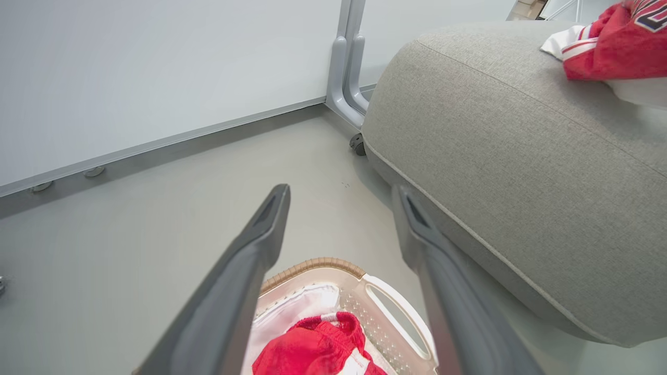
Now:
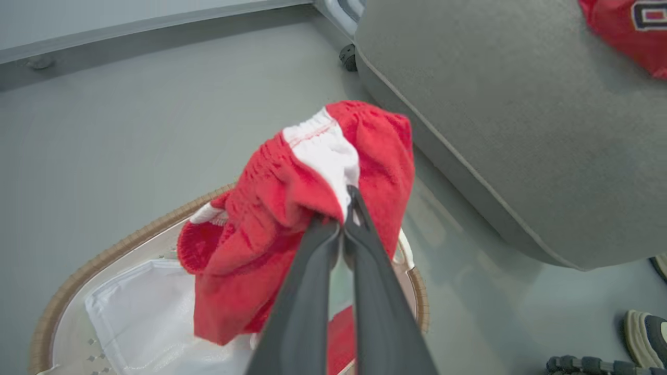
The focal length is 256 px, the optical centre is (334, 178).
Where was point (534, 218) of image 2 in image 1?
[561, 293]
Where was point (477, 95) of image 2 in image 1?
[477, 178]
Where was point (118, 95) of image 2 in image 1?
[158, 195]
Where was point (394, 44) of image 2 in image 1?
[396, 137]
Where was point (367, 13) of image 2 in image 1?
[370, 113]
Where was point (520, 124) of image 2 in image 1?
[524, 203]
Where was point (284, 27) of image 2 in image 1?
[300, 123]
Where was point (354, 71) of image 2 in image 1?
[363, 155]
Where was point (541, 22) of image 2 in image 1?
[521, 116]
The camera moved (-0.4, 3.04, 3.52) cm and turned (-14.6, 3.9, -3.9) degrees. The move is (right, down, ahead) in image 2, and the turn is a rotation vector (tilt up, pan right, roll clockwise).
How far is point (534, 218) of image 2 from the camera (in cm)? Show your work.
In image 1: (561, 293)
Lens distortion: too large to triangulate
Depth ≈ 36.5 cm
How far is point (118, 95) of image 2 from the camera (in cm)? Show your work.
In image 1: (158, 195)
Lens distortion: too large to triangulate
Depth ≈ 43.1 cm
